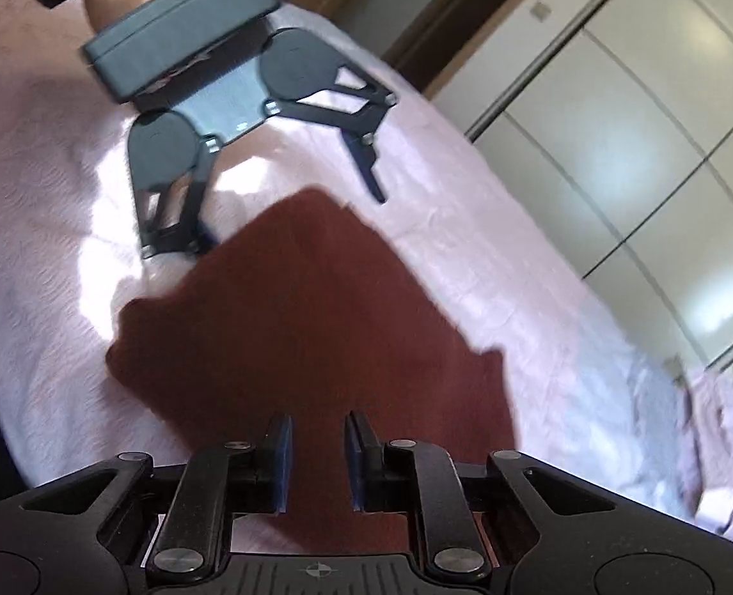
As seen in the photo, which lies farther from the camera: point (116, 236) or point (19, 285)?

Point (116, 236).

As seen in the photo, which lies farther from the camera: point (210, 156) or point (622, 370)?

Point (622, 370).

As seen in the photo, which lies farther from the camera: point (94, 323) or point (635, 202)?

Point (635, 202).

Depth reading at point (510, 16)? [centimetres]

Approximately 208.3 centimetres.

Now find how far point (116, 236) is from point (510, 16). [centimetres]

Approximately 249.8 centimetres.

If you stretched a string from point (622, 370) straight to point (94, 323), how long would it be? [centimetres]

Approximately 110.8 centimetres.

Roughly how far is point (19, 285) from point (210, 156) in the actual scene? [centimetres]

Approximately 11.6 centimetres.

